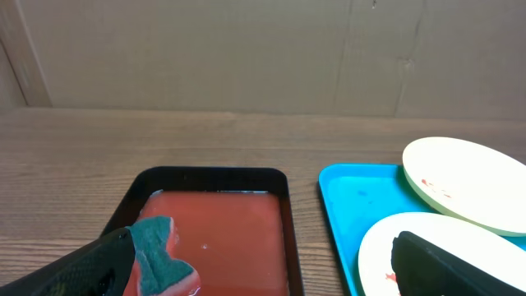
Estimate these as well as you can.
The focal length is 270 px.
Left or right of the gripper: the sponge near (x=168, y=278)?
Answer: left
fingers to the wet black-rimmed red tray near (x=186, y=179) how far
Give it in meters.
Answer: 0.281 m
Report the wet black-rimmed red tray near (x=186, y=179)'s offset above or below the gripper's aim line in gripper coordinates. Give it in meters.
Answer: 0.122 m down
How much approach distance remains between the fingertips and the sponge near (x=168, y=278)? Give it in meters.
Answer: 0.082 m
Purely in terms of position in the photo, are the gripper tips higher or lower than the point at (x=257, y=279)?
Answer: higher
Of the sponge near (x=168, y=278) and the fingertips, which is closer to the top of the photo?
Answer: the fingertips
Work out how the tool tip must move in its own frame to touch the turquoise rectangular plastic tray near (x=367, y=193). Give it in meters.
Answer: 0.145 m to the right, 0.148 m down, 0.236 m forward
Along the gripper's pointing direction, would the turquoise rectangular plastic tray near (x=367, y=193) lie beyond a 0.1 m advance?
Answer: yes
